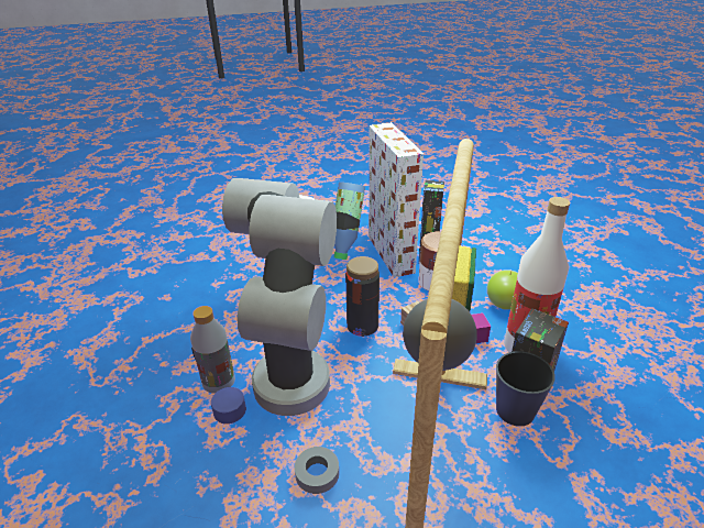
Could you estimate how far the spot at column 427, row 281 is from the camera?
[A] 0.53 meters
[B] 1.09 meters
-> [B] 1.09 meters
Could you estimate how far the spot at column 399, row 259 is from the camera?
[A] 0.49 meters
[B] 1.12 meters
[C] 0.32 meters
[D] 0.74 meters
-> [B] 1.12 meters
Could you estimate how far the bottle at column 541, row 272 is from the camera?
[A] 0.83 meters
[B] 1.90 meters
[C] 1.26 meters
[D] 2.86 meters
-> [A] 0.83 meters
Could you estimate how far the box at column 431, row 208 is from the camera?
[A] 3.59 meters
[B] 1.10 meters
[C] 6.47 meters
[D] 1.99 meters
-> [B] 1.10 meters
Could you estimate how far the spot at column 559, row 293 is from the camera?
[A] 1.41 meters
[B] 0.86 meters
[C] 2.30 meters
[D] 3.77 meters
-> [B] 0.86 meters
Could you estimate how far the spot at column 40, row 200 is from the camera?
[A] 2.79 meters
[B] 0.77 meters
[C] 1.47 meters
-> [C] 1.47 meters
